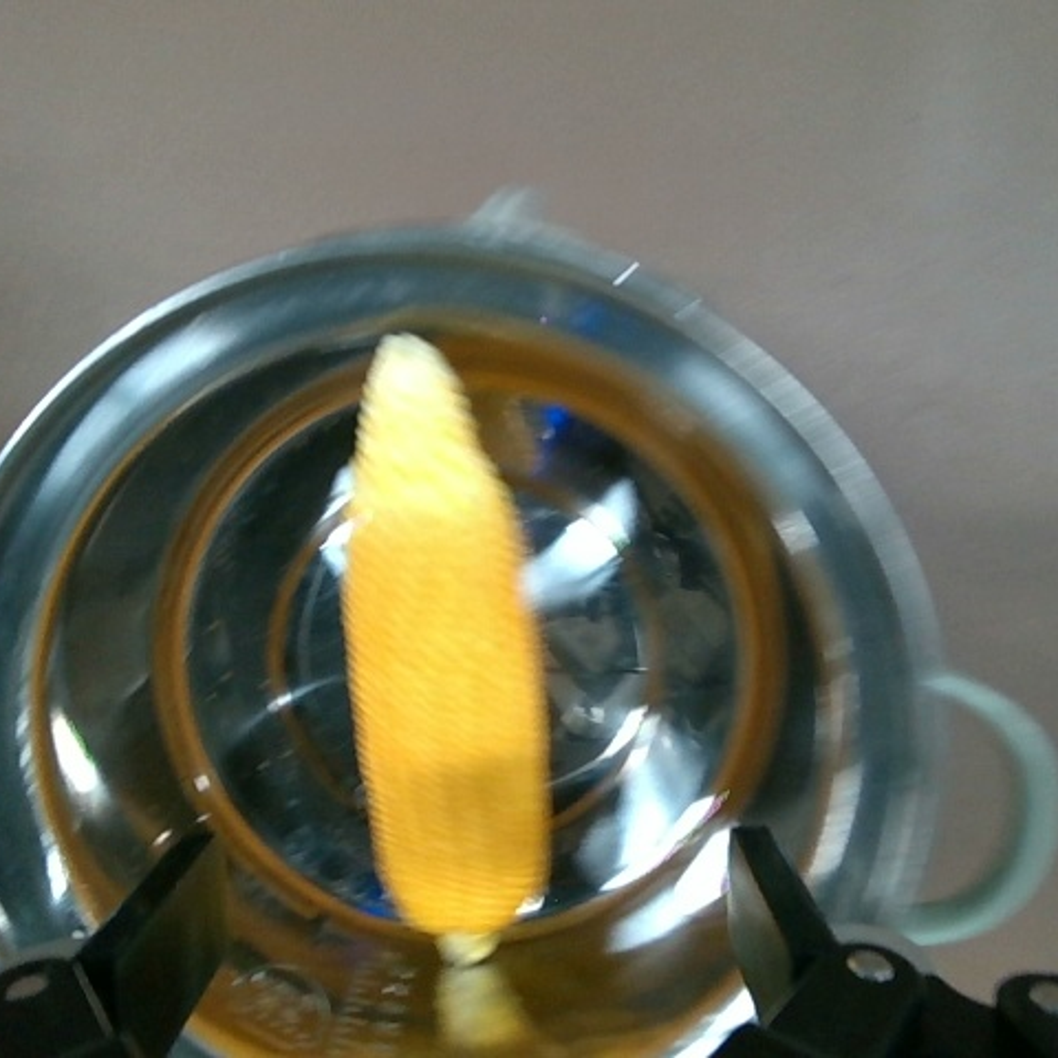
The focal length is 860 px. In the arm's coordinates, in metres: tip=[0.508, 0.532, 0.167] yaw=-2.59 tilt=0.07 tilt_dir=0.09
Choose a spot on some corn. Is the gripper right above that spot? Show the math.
Corn: at (437, 622)
Going straight down, the gripper lands at: (504, 758)
Offset right in the image ≈ -0.015 m
Offset up in the image ≈ 0.035 m
Image right, in the arm's axes = (cos(yaw), sin(yaw)) = (cos(-2.59), sin(-2.59)) = (-0.852, -0.524)
Image up, in the arm's axes = (-sin(yaw), cos(yaw)) = (0.524, -0.852)
Move = offset right · image right + offset up · image up = -0.015 · (-0.852, -0.524) + 0.035 · (0.524, -0.852) = (0.031, -0.022) m
Goal = tip + move = (0.508, 0.532) + (0.031, -0.022) = (0.539, 0.510) m
Length of the move = √(0.031² + (-0.022)²) = 0.038 m
Lined up (within 0.02 m)? 0.038 ≥ 0.02, so no
